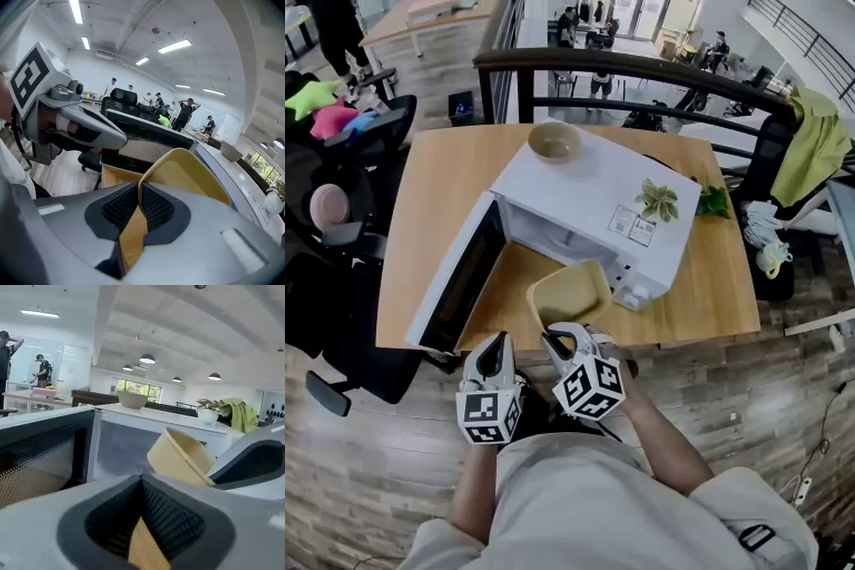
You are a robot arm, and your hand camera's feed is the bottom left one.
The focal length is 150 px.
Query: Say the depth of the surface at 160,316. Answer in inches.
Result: 140.2 in
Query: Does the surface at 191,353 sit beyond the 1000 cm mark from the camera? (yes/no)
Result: no
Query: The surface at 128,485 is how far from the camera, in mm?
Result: 97 mm
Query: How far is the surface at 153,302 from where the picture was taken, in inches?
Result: 118.1 in
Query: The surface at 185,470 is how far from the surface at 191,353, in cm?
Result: 629.8 cm
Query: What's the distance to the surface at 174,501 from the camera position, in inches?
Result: 2.9 in
